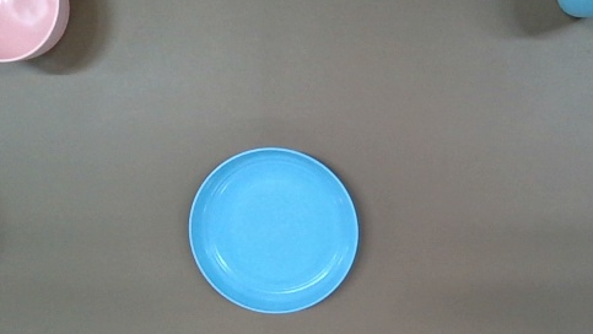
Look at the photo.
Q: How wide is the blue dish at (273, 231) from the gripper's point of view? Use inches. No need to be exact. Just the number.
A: 8
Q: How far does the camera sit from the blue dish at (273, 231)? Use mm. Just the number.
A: 572
